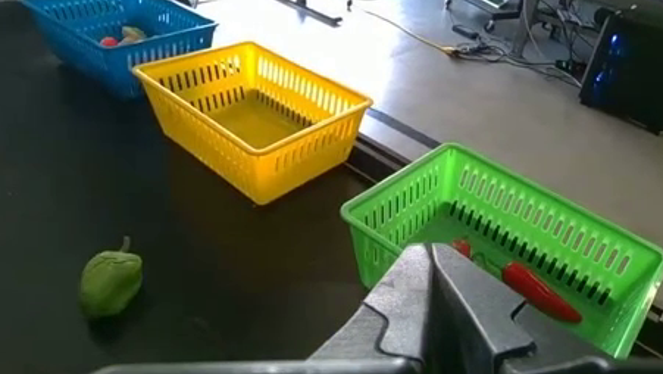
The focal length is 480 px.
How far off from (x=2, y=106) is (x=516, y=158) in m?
1.897

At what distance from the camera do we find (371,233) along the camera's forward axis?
0.809ft

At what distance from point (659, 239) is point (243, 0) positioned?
9.472 feet

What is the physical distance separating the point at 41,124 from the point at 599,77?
262.6 cm

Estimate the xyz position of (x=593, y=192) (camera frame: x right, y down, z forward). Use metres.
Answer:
(1.073, 0.022, 1.838)

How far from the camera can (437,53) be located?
2.879 m

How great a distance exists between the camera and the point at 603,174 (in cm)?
194.1

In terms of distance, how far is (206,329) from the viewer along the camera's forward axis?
266mm

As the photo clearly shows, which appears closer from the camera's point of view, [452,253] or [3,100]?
[452,253]

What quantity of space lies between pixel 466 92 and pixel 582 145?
2.162 ft

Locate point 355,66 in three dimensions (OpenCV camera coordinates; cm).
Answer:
(13.6, -65.7, 261.8)

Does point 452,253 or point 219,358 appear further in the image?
point 219,358

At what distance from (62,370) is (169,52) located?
11.39 inches

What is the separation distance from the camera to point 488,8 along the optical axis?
10.769ft

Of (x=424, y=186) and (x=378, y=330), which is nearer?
(x=378, y=330)

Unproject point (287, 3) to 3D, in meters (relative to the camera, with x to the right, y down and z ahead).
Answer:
(-0.297, -1.279, 3.378)

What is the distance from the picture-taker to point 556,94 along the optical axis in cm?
255.2

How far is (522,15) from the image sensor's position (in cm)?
289.1

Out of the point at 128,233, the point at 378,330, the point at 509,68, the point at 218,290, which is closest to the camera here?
the point at 378,330

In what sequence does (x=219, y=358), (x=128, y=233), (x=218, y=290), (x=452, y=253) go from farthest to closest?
(x=128, y=233), (x=218, y=290), (x=219, y=358), (x=452, y=253)

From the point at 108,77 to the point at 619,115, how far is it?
263.1cm

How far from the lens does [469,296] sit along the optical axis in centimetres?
7.5

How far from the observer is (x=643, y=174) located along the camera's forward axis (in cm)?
196.2
